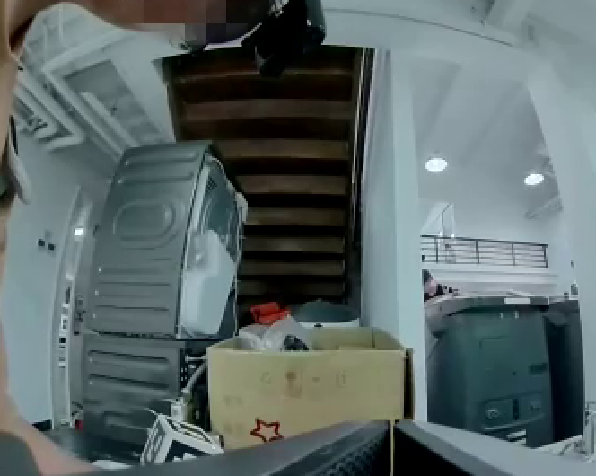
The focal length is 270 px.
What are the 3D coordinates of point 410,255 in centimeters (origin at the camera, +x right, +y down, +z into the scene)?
(39.1, 5.7, 90.1)

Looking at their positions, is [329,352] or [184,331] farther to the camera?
[184,331]

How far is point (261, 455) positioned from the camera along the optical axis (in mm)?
66

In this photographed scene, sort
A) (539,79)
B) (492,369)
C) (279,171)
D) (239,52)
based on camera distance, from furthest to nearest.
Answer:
(279,171) > (239,52) > (539,79) > (492,369)

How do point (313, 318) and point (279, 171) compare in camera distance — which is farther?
point (279, 171)

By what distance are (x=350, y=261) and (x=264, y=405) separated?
2.09m

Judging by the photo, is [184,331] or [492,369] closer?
[492,369]

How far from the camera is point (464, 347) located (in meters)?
0.85

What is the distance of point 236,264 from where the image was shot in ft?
4.88

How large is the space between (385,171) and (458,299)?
70.0 cm

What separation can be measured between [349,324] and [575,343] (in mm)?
1302

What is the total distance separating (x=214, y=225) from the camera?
4.341 feet

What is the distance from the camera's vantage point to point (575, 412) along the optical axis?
2.213ft

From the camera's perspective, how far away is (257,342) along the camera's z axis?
882 millimetres

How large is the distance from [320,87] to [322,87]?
1.2cm

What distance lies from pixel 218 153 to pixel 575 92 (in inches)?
72.12

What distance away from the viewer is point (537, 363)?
745mm

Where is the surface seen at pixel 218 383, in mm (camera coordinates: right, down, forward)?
(-222, 356, 657)

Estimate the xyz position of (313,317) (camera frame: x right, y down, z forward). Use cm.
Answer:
(7.5, 45.4, 155.0)

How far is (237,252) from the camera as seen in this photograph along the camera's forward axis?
1.53 metres

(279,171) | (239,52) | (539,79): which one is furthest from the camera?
(279,171)

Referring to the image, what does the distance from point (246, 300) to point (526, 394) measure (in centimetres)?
254.8

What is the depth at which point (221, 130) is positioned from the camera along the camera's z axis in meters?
2.02
